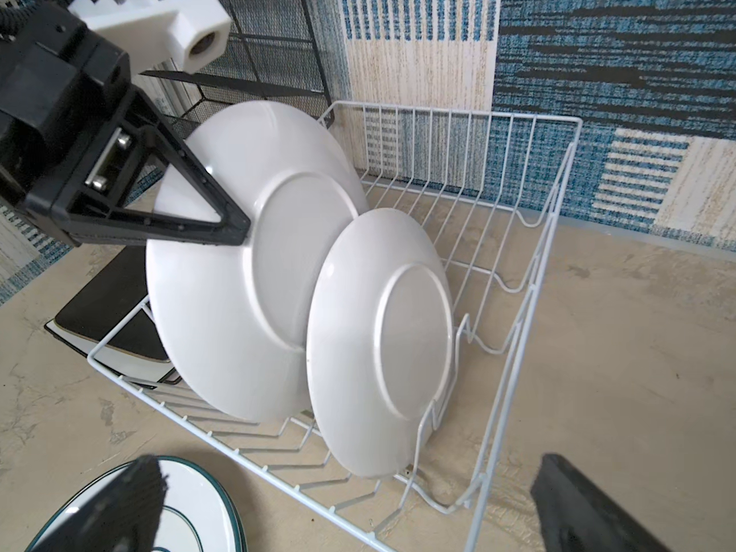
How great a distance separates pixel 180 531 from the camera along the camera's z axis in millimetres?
327

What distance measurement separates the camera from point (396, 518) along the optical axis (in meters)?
0.324

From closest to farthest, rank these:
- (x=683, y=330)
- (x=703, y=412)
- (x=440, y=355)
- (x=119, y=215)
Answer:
1. (x=119, y=215)
2. (x=440, y=355)
3. (x=703, y=412)
4. (x=683, y=330)

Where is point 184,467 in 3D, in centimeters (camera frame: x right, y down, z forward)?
(-16.5, 16.1, 34.3)

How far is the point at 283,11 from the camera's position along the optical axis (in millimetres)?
545

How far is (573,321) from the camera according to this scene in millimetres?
415

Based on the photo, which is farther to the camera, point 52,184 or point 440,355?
point 440,355

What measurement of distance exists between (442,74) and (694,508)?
1.559 ft

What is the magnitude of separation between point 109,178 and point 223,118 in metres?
0.074

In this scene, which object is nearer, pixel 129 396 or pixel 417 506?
pixel 417 506

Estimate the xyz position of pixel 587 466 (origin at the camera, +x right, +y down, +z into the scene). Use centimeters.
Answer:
(17.9, 14.6, 32.9)

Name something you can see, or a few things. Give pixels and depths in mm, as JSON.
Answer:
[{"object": "dish rack", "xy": [478, 173], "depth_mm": 560}, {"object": "larger plate", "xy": [223, 291], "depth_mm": 204}]

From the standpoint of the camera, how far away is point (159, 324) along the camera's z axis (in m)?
0.190

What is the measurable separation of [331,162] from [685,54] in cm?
36.6

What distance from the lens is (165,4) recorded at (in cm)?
18.2

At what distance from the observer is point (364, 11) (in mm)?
494

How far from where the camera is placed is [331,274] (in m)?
0.248

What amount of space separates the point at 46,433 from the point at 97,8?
0.435 meters
